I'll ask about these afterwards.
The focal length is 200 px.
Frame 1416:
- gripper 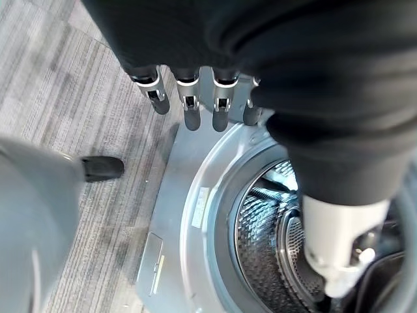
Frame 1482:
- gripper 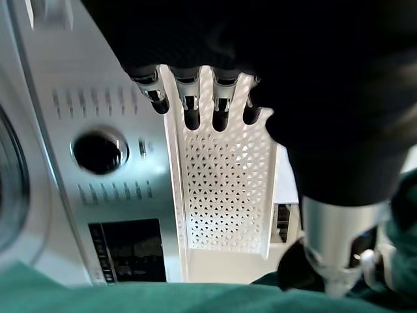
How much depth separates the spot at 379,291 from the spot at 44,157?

My estimate is 8.3cm.

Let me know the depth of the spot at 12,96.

It's roughly 22.0cm from the lens.

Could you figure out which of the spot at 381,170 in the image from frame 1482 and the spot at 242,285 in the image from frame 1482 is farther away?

Farther: the spot at 242,285 in the image from frame 1482

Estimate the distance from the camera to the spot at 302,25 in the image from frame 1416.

About 3.7cm from the camera.

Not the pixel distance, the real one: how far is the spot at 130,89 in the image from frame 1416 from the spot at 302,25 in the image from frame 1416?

About 63.5cm, straight-line.

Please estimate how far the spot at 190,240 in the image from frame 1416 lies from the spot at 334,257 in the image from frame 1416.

Looks like 35.7cm.

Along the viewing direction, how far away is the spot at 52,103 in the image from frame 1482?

About 22.5cm from the camera.

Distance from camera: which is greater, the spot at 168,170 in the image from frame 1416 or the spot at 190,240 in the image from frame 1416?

That's the spot at 168,170 in the image from frame 1416.

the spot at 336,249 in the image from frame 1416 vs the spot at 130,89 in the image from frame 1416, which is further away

It's the spot at 130,89 in the image from frame 1416.

